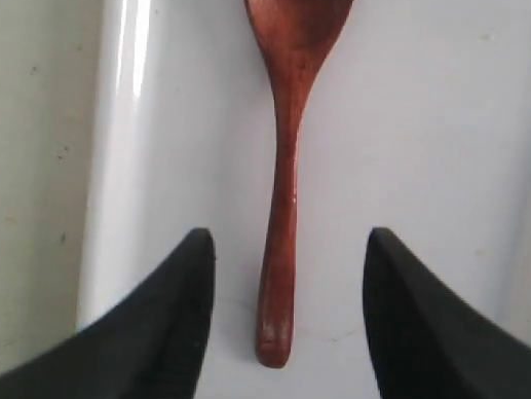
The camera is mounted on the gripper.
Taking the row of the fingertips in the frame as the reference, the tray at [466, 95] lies above it.
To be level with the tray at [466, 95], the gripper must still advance 9.5 centimetres.
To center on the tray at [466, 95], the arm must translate right.
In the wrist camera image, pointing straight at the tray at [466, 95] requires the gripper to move up.
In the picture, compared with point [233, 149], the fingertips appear lower.
